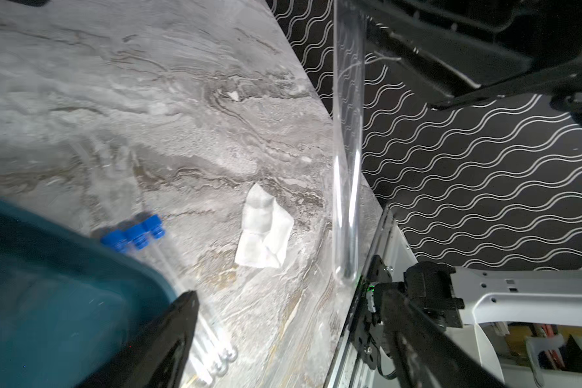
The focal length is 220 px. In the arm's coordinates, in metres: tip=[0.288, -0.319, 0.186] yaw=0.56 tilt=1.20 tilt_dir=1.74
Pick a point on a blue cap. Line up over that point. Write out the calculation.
Blue cap: pixel (136, 232)
Going straight down, the gripper lands at: (164, 320)
Error right in the image ≈ -0.046 m
Error up in the image ≈ 0.064 m
Image right, in the arm's axes = (cos(yaw), sin(yaw)) = (cos(0.56), sin(0.56)) = (0.847, 0.531)
Image up, in the arm's axes = (-sin(yaw), cos(yaw)) = (-0.531, 0.847)
Move = error right × image right + error up × image up = -0.046 × (0.847, 0.531) + 0.064 × (-0.531, 0.847) = (-0.073, 0.030) m
Goal = tip + move = (0.288, -0.319) + (-0.073, 0.030) = (0.215, -0.289) m
Distance to move = √((-0.073)² + 0.030²) = 0.079 m
Lined up before moving (within 0.02 m)? 0.079 ≥ 0.02, so no
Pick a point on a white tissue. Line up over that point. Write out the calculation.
White tissue: pixel (266, 220)
Going straight down, the gripper lands at: (164, 320)
Error right in the image ≈ 0.102 m
Error up in the image ≈ 0.120 m
Image right, in the arm's axes = (cos(yaw), sin(yaw)) = (cos(0.56), sin(0.56)) = (0.847, 0.531)
Image up, in the arm's axes = (-sin(yaw), cos(yaw)) = (-0.531, 0.847)
Move = error right × image right + error up × image up = 0.102 × (0.847, 0.531) + 0.120 × (-0.531, 0.847) = (0.023, 0.156) m
Goal = tip + move = (0.288, -0.319) + (0.023, 0.156) = (0.311, -0.163) m
Distance to move = √(0.023² + 0.156²) = 0.158 m
Lined up before moving (within 0.02 m)? 0.158 ≥ 0.02, so no
